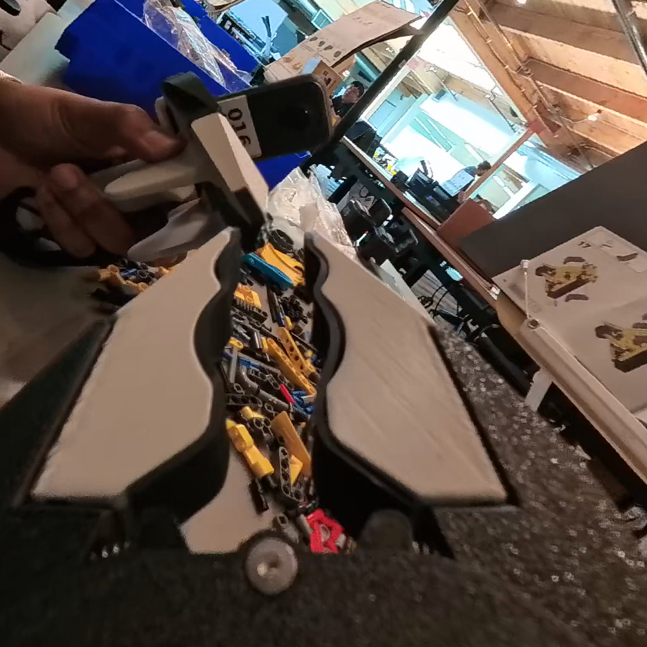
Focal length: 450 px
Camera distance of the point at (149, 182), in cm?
17.3 cm.

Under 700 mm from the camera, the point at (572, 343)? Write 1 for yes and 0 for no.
1

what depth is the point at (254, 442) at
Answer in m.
0.270 m.

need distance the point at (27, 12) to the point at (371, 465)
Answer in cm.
134.4 cm.

